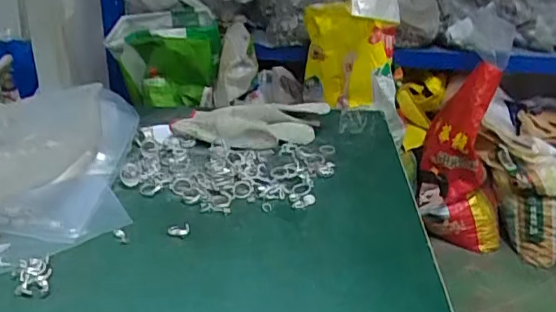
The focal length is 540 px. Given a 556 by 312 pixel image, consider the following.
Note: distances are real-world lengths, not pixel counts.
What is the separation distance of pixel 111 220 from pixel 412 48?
1.40 metres

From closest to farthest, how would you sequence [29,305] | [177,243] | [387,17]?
[29,305] → [177,243] → [387,17]

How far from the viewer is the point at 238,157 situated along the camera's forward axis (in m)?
0.66

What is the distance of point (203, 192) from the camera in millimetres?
585

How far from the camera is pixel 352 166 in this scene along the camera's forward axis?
659 mm

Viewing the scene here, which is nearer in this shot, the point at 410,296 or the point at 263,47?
the point at 410,296

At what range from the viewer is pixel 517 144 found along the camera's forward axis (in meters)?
1.71

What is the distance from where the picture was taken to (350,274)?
1.560 feet

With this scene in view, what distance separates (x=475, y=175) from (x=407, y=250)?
127.4cm

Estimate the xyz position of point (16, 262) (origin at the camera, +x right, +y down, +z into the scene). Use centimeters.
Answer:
(-22.8, 9.3, 47.5)

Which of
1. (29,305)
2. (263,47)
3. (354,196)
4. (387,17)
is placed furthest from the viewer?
(263,47)

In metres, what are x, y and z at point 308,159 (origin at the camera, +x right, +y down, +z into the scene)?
(0.037, 0.005, 0.655)

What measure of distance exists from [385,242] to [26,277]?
0.32 meters

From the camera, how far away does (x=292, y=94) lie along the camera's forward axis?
201.4 centimetres

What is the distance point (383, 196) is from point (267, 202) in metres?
0.13

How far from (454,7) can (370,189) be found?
1.40 meters

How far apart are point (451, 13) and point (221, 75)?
81.6 centimetres

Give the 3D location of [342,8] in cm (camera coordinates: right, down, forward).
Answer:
(17.6, -40.0, 147.7)

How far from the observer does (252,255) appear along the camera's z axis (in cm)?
49.7

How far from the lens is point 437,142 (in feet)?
5.60

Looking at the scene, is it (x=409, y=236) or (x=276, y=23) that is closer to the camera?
(x=409, y=236)

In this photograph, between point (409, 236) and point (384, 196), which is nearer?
point (409, 236)

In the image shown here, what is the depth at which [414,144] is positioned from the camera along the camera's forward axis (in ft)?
6.04
